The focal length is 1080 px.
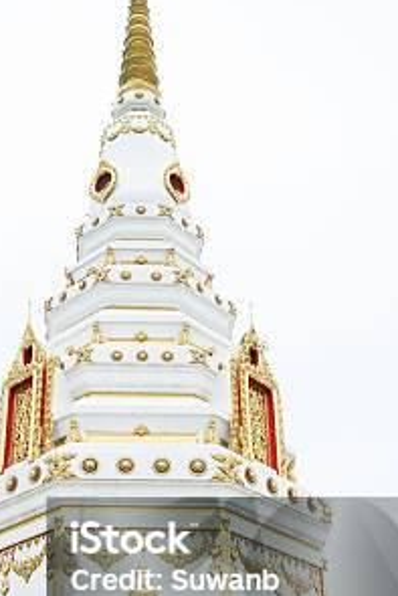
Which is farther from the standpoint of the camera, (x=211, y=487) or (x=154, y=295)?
(x=154, y=295)

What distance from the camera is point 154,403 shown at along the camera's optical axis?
1993 cm

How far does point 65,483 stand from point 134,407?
97.4 inches

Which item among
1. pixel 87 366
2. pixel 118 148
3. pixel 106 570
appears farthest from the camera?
pixel 118 148

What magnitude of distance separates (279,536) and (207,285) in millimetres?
6555

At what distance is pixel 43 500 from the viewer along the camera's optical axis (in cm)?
1784

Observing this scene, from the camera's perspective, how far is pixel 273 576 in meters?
18.2

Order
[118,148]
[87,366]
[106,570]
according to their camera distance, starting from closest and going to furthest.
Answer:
[106,570] → [87,366] → [118,148]

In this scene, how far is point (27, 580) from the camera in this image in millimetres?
17420

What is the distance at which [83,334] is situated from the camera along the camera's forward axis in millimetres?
21770

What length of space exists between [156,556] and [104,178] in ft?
34.1

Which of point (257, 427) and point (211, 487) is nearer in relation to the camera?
point (211, 487)

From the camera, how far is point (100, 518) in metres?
17.5

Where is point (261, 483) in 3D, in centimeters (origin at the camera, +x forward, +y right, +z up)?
(1881, 109, -325)

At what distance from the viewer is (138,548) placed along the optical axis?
17.3 metres

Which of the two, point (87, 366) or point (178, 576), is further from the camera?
point (87, 366)

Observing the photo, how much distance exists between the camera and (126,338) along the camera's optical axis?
21.3 meters

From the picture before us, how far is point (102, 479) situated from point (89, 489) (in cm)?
26

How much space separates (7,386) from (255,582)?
6.77 m

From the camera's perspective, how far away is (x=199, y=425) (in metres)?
19.7

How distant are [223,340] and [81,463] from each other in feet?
19.3

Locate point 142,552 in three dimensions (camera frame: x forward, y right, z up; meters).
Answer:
(17.28, -0.91, -4.12)

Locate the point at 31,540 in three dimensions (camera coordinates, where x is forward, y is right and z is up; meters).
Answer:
(17.81, -2.81, -4.06)
